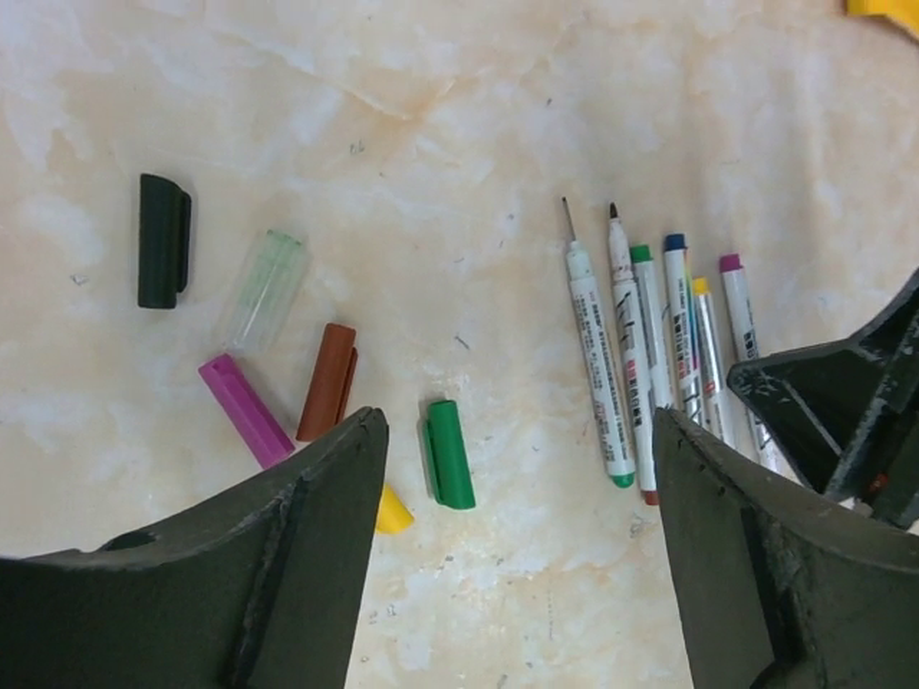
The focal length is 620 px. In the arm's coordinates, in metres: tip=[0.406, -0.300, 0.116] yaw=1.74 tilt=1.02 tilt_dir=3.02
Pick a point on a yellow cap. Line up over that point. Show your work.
Yellow cap: pixel (395, 517)
Where the gripper would land: (410, 415)
Offset right in the image ≈ -0.007 m
Offset up in the image ≈ -0.036 m
Image right, in the arm's axes = (cos(yaw), sin(yaw)) = (cos(1.74), sin(1.74)) = (-0.168, 0.986)
Image up, in the arm's axes = (-sin(yaw), cos(yaw)) = (-0.986, -0.168)
Move = offset right · image right + offset up · image up = -0.007 · (-0.168, 0.986) + (-0.036) · (-0.986, -0.168) = (0.037, -0.001) m
Target = tip + move = (0.406, -0.300) + (0.037, -0.001) = (0.443, -0.301) m
Length of the move = √(0.037² + (-0.001)²) = 0.037 m
Already lined up (within 0.02 m)? 0.037 ≥ 0.02, so no
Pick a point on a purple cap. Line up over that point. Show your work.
Purple cap: pixel (260, 431)
Where the gripper would land: (410, 415)
Offset right in the image ≈ -0.054 m
Offset up in the image ≈ -0.005 m
Image right, in the arm's axes = (cos(yaw), sin(yaw)) = (cos(1.74), sin(1.74)) = (-0.168, 0.986)
Image up, in the arm's axes = (-sin(yaw), cos(yaw)) = (-0.986, -0.168)
Move = offset right · image right + offset up · image up = -0.054 · (-0.168, 0.986) + (-0.005) · (-0.986, -0.168) = (0.014, -0.052) m
Target = tip + move = (0.406, -0.300) + (0.014, -0.052) = (0.420, -0.352) m
Length of the move = √(0.014² + (-0.052)²) = 0.054 m
Already lined up (within 0.02 m)? 0.054 ≥ 0.02, so no
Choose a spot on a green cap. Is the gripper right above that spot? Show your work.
Green cap: pixel (442, 427)
Where the gripper would land: (410, 415)
Offset right in the image ≈ 0.010 m
Offset up in the image ≈ -0.005 m
Image right, in the arm's axes = (cos(yaw), sin(yaw)) = (cos(1.74), sin(1.74)) = (-0.168, 0.986)
Image up, in the arm's axes = (-sin(yaw), cos(yaw)) = (-0.986, -0.168)
Move = offset right · image right + offset up · image up = 0.010 · (-0.168, 0.986) + (-0.005) · (-0.986, -0.168) = (0.003, 0.011) m
Target = tip + move = (0.406, -0.300) + (0.003, 0.011) = (0.409, -0.289) m
Length of the move = √(0.003² + 0.011²) = 0.011 m
Lined up (within 0.02 m)? 0.011 < 0.02, so yes
